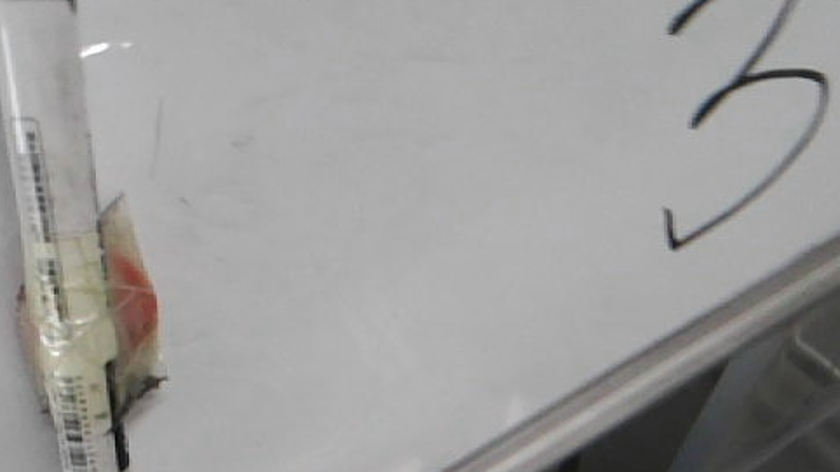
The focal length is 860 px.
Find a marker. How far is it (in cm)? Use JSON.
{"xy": [32, 9], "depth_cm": 15.6}
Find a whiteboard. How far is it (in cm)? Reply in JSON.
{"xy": [399, 183], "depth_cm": 22.5}
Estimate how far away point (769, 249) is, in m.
0.287
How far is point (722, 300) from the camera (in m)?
0.286
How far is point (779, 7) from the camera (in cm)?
25.5
